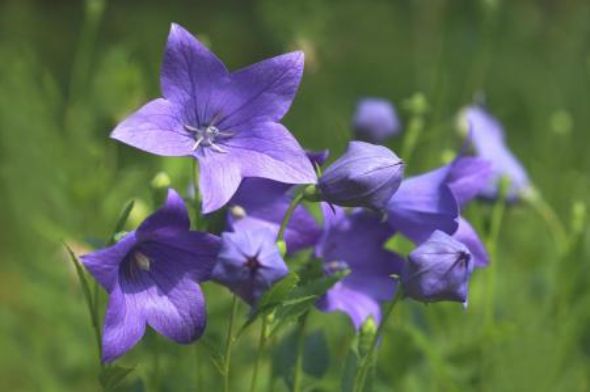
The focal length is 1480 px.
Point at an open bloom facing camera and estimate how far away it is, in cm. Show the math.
Location: (222, 118)
Edges: (154, 100), (311, 165)
Size in the image = √((311 - 154)² + (165 - 100)²) = 170 px
True size ≈ 5.3 cm
Depth = focal length · true size / size in the image = 1480 · 5.3 / 170 = 46.1 cm
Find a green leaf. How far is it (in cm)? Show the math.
Location: (272, 298)
Edges: (237, 334), (296, 274)
Size in the image = √((296 - 237)² + (334 - 274)²) = 84 px
True size ≈ 2.5 cm
Depth = focal length · true size / size in the image = 1480 · 2.5 / 84 = 44.0 cm
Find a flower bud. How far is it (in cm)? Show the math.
Location: (362, 177)
Edges: (320, 192), (403, 163)
Size in the image = √((403 - 320)² + (192 - 163)²) = 88 px
True size ≈ 2.6 cm
Depth = focal length · true size / size in the image = 1480 · 2.6 / 88 = 43.7 cm
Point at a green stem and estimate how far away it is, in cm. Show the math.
Location: (550, 220)
Edges: (534, 194), (565, 247)
Size in the image = √((565 - 534)² + (247 - 194)²) = 61 px
True size ≈ 2.9 cm
Depth = focal length · true size / size in the image = 1480 · 2.9 / 61 = 70.4 cm
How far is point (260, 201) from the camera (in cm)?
49.1
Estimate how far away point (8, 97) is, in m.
0.858
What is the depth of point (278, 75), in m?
0.457
